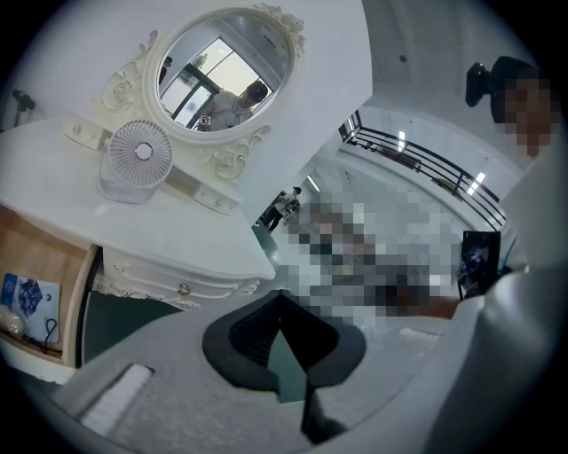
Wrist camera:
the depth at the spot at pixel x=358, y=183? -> ~301.3 centimeters
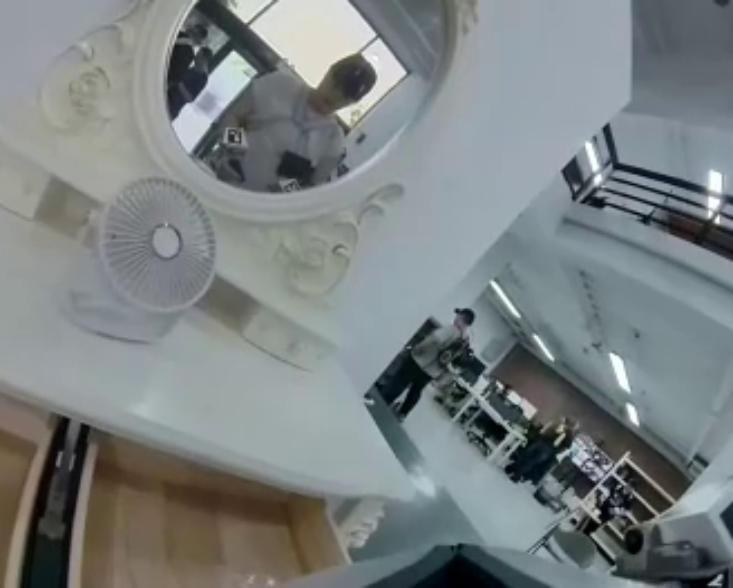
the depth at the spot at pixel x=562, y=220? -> ~301.1 centimeters
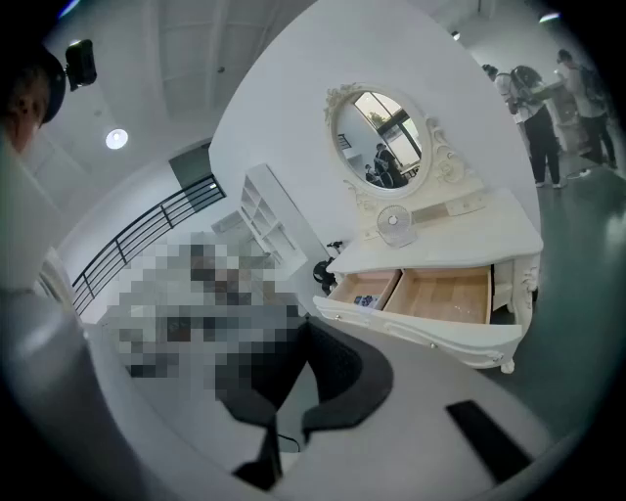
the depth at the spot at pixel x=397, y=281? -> ~57.5 centimeters
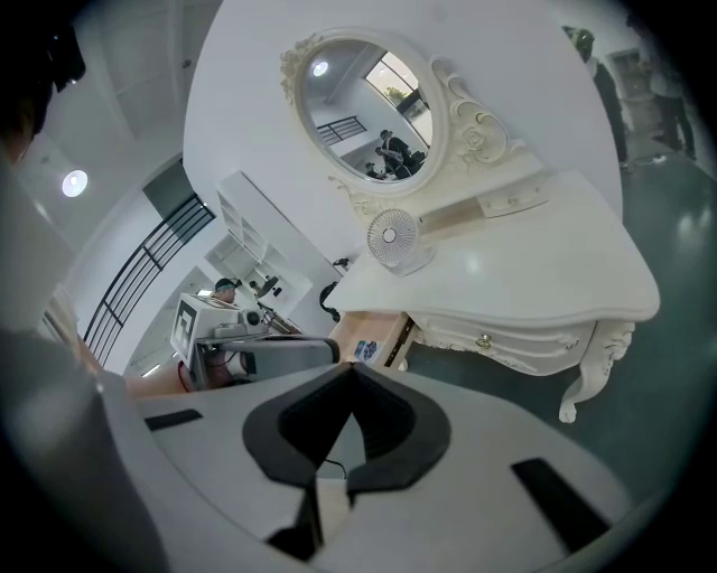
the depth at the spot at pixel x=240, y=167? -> ~105.6 centimeters
